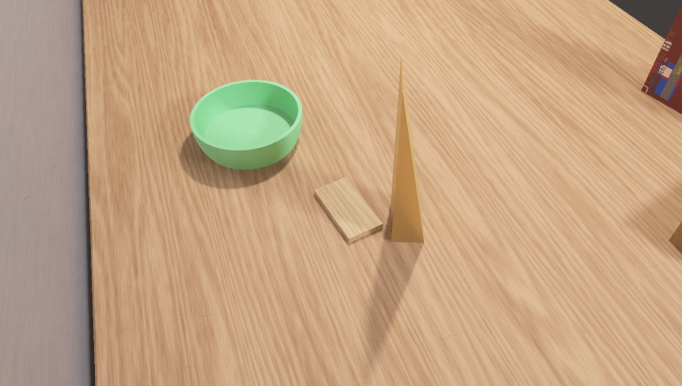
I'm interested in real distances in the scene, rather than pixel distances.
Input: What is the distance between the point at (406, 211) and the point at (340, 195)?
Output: 7.8 centimeters
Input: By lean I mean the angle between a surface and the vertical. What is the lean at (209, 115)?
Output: 16 deg
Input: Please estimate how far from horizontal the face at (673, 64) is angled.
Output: 90 deg
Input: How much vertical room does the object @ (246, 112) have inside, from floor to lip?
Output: 2.5 centimeters
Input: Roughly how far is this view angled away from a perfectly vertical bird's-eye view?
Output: 43 deg
